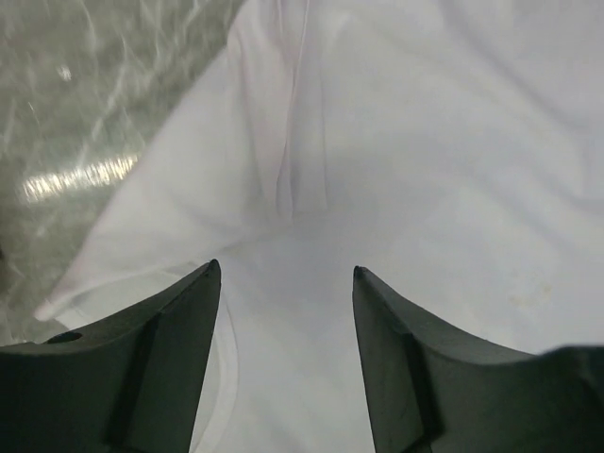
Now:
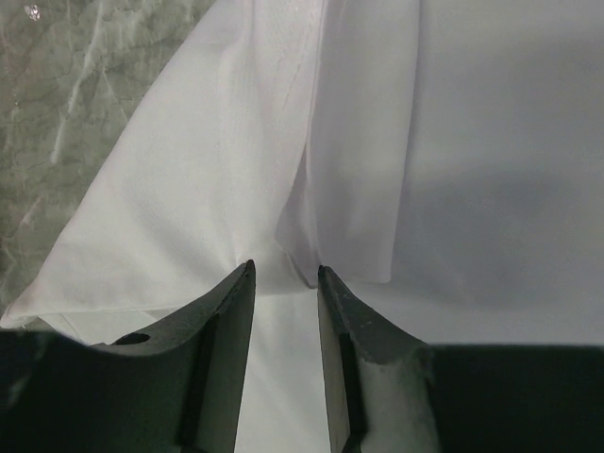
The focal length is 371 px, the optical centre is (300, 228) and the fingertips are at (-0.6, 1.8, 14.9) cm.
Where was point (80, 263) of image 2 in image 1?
[118, 245]
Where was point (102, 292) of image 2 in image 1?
[143, 259]
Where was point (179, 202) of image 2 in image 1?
[197, 185]
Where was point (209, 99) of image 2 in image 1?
[216, 117]
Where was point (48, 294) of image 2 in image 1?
[95, 271]
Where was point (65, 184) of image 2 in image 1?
[85, 194]
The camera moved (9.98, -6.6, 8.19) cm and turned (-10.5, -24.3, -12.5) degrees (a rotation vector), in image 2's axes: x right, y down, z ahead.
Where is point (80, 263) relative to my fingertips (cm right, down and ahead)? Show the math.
In image 1: (118, 245)
Lens distortion: small
Without the rotation = (118, 245) rotated by (10.5, 24.3, 12.5) degrees = (294, 158)
Parallax in x = 294 - 80 = 214 px
Pixels from centre = 294 - 300 = -6 px
Depth = (focal length × move right - pixels from centre × move ahead) / parallax = (371 × 9.98 - (-6) × 8.19) / 214 = (3702.58 - (-49.14)) / 214 = 3751.72 / 214 = 17.5 cm
Right of the camera = (x - centre x) × depth / focal length = (80 - 300) × 17.5 / 371 = -10.4 cm
Down from the camera = (y - centre y) × depth / focal length = (263 - 228) × 17.5 / 371 = 1.7 cm
From the fingertips = (right, down, depth) - fingertips = (-10.4, 1.7, 17.5) - (-0.6, 1.8, 14.9) = (-9.8, -0.1, 2.6) cm
Between the fingers? no
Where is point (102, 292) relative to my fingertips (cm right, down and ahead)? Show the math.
In image 1: (143, 259)
Lens distortion: small
Without the rotation = (143, 259) rotated by (10.5, 24.3, 12.5) degrees = (312, 175)
Parallax in x = 312 - 102 = 210 px
Pixels from centre = 312 - 300 = 12 px
Depth = (focal length × move right - pixels from centre × move ahead) / parallax = (371 × 9.98 - 12 × 8.19) / 210 = (3702.58 - 98.28) / 210 = 3604.3 / 210 = 17.2 cm
Right of the camera = (x - centre x) × depth / focal length = (102 - 300) × 17.2 / 371 = -9.2 cm
Down from the camera = (y - centre y) × depth / focal length = (292 - 228) × 17.2 / 371 = 3.0 cm
From the fingertips = (right, down, depth) - fingertips = (-9.2, 3.0, 17.2) - (-0.6, 1.8, 14.9) = (-8.6, 1.2, 2.3) cm
Between the fingers? no
